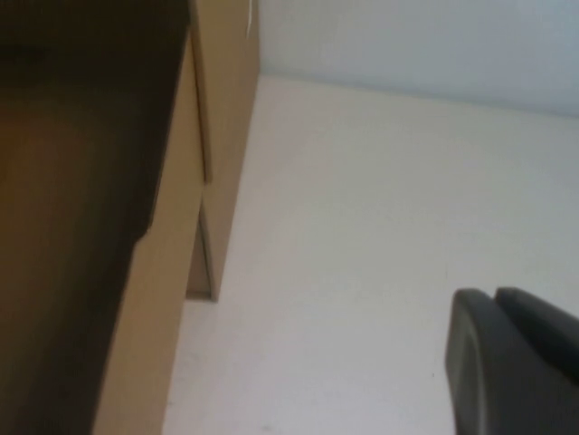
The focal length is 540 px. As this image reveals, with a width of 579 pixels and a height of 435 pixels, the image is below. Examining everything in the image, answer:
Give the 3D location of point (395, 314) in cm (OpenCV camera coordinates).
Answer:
(10.5, 8.3, 50.4)

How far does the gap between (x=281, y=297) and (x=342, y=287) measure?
59 mm

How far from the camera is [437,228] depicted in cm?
57.3

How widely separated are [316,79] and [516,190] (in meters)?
0.285

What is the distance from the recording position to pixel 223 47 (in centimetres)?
40.5

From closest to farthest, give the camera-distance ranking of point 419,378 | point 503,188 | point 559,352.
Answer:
point 559,352, point 419,378, point 503,188

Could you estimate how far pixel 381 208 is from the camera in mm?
590

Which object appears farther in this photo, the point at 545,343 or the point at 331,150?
the point at 331,150

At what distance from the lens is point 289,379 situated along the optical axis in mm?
461

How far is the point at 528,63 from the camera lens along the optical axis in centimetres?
64.9

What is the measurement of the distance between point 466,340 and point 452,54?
0.622m

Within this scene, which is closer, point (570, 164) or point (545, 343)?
point (545, 343)

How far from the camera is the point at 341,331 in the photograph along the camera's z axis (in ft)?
1.614

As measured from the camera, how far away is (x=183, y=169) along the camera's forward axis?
326 millimetres

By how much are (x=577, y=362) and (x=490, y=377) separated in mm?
18

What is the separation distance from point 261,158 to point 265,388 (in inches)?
11.09

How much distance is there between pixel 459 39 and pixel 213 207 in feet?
1.271

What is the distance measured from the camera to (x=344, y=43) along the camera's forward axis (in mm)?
674

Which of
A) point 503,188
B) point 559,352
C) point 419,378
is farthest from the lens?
point 503,188

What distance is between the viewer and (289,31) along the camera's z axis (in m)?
0.675

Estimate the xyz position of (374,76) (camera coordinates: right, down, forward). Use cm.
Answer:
(11.7, -18.8, 70.0)

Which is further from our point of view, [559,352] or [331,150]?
[331,150]

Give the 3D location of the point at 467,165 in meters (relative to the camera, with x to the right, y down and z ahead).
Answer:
(0.214, -0.067, 0.636)
